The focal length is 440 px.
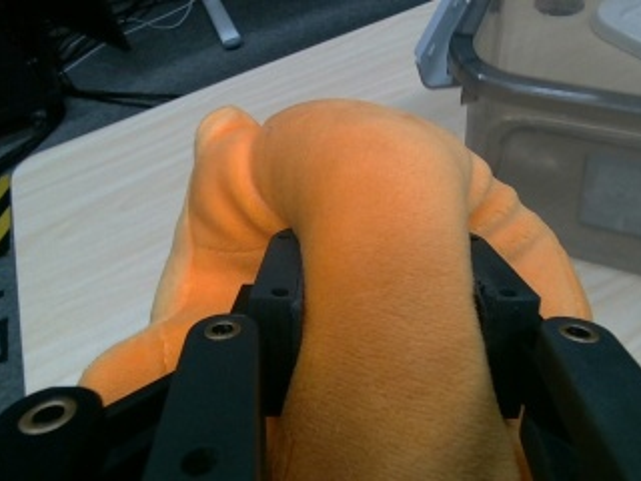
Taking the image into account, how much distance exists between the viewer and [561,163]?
0.210m

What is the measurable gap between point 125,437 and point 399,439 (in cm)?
4.3

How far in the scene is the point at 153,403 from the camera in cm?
7.0

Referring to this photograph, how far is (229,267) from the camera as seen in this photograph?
0.147 m

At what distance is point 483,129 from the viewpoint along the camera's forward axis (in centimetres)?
21.0

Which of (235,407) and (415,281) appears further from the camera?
(415,281)

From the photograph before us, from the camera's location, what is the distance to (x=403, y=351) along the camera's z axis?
2.87 inches

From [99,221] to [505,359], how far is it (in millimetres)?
341

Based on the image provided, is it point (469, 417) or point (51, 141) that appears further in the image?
point (51, 141)

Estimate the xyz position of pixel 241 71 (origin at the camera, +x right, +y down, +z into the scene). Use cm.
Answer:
(-28.2, -60.5, 156.4)

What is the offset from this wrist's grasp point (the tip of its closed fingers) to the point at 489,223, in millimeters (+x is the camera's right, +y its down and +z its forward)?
(36, -12, 12)

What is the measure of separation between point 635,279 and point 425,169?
0.244 meters

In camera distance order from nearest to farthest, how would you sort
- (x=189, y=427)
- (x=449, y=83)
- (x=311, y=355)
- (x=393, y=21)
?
(x=189, y=427) < (x=311, y=355) < (x=449, y=83) < (x=393, y=21)

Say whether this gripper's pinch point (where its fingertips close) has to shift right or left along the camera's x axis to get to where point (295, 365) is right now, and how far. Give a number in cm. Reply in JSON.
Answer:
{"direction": "left", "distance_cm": 1.8}

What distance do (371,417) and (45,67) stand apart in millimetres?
1816

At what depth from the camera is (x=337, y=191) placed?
0.298 ft

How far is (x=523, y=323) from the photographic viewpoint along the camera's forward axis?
7.8 cm

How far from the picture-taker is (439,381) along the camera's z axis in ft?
0.233

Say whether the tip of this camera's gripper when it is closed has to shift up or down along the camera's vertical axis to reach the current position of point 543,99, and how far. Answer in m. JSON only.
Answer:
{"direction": "up", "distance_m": 0.069}

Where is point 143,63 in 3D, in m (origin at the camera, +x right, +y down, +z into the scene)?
(-0.674, -0.676, 1.677)

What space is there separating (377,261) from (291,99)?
35.0 cm

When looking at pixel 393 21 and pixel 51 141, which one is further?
pixel 51 141

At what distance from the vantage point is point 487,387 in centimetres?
7.3

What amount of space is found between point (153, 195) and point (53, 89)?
4.746 ft

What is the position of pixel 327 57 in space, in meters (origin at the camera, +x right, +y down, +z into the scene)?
(0.007, -0.183, 0.434)

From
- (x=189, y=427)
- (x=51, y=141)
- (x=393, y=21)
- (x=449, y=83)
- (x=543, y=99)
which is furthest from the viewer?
(x=51, y=141)

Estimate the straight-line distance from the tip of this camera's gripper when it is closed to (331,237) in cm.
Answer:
3.0
